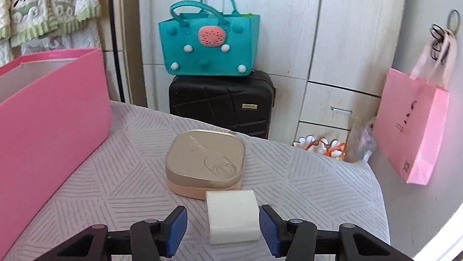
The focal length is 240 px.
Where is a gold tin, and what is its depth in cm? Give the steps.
Pixel: (205, 161)
Edges: (166, 159), (242, 170)
Size in the image = sqrt((242 - 166)^2 + (170 - 159)^2) = 77 px
Physical size: about 6.9 cm
Distance from the camera = focal length * physical size / size in the image = 240 * 6.9 / 77 = 21.5 cm
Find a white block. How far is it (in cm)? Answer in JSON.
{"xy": [231, 216], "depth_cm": 17.6}
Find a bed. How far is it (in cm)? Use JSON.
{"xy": [306, 185], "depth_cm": 23.3}
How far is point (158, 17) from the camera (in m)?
0.834
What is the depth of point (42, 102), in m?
0.166
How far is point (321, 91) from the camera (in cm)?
90.6
